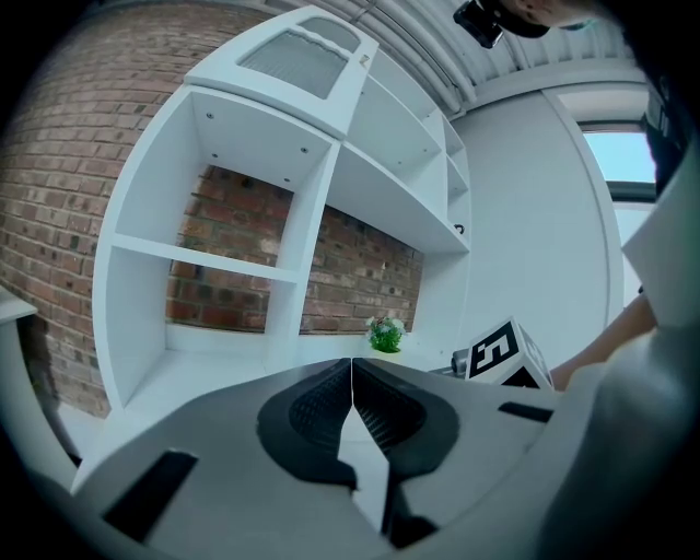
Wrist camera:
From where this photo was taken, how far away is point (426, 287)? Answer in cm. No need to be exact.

The depth is 79 cm.

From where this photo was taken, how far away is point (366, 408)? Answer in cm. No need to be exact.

The depth is 9 cm.

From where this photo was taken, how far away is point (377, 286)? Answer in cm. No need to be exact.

The depth is 75 cm.

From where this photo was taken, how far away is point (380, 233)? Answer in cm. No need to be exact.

The depth is 74 cm.

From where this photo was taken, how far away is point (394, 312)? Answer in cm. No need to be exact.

The depth is 84 cm.

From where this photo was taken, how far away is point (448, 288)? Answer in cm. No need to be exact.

The depth is 69 cm.

